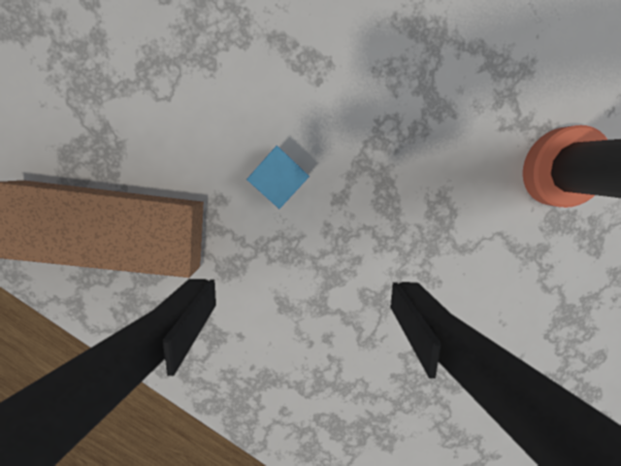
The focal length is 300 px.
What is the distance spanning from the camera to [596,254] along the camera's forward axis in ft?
1.245

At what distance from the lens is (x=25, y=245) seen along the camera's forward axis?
1.019 ft

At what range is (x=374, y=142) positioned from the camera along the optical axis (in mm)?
339

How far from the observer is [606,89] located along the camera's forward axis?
336 mm

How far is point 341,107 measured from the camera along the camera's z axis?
0.329 metres

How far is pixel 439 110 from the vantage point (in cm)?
33.4

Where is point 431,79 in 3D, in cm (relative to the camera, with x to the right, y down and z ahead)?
(13.0, -16.6, 32.6)

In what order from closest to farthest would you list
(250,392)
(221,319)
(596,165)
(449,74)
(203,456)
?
(596,165)
(449,74)
(221,319)
(250,392)
(203,456)

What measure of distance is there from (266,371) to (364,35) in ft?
1.352

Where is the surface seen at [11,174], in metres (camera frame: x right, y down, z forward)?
(-0.328, -0.064, 0.331)

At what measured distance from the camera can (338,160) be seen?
0.341 m

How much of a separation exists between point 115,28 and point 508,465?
2.465 feet

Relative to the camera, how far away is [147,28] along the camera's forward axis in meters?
0.305

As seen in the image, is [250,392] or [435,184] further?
[250,392]

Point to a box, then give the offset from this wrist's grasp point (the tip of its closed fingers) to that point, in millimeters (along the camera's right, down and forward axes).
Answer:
(100, 228), offset (-213, -27, 195)

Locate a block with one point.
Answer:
[277, 177]

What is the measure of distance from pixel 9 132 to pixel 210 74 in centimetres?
22.3

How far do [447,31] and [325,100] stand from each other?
0.145m

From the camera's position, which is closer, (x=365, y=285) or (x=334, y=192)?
(x=334, y=192)
